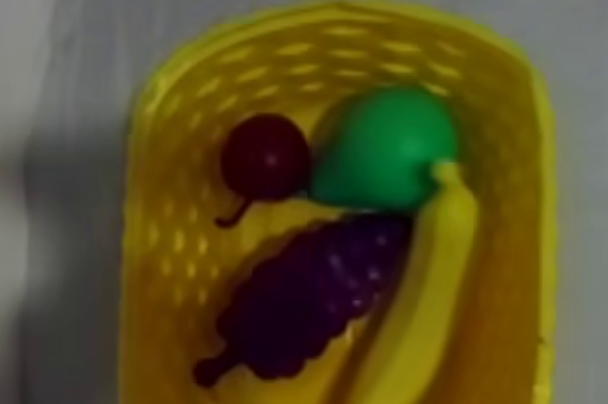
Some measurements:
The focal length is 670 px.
Input: how wide the green pear is? Round it.
Output: approximately 6 centimeters
Input: Camera distance of the green pear? Round it.
Output: approximately 34 centimeters
Input: Straight-line distance, the banana at [406, 320] to the small red fruit at [263, 157]? Round it.
Output: approximately 11 centimeters
Input: How far off is the yellow basket from whoever took this picture? Round it.
Output: approximately 30 centimeters
